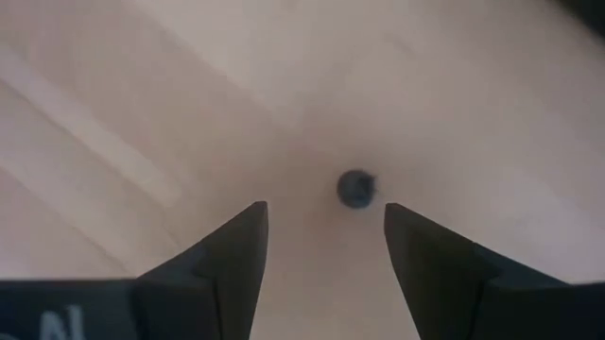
* **the tiny dark berry width:** 15mm
